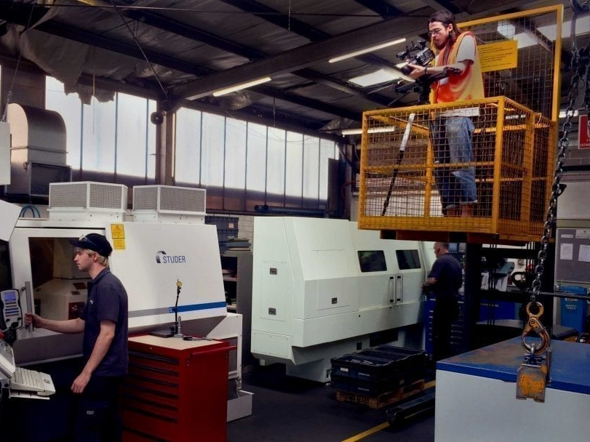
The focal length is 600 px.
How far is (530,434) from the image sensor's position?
223 cm

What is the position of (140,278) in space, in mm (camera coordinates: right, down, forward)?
(-1149, 426, 4408)

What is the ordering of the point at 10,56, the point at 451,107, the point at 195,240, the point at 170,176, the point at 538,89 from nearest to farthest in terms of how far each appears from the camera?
the point at 451,107, the point at 538,89, the point at 195,240, the point at 10,56, the point at 170,176

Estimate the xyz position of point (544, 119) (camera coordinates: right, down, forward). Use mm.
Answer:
(1529, -622, 3706)

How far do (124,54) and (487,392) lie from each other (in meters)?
6.87

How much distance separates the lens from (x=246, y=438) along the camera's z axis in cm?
497

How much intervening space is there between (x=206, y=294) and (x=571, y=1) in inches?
132

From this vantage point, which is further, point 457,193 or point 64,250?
point 64,250

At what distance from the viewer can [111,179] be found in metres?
9.33

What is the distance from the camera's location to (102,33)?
24.7 ft

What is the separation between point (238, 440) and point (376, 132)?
2798 millimetres

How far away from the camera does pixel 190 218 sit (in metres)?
5.03

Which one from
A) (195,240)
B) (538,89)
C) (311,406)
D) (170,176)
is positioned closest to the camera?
(538,89)

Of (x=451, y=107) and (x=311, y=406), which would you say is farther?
(x=311, y=406)

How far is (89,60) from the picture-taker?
766 cm

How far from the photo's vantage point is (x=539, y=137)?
3.79 m

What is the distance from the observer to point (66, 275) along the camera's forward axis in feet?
14.6

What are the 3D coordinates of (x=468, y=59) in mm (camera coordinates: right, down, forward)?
(984, -913, 3409)

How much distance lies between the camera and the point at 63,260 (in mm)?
4448

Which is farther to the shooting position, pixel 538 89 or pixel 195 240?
pixel 195 240

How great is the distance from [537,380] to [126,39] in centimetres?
709

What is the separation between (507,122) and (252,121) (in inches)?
343

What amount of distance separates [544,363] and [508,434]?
340 millimetres
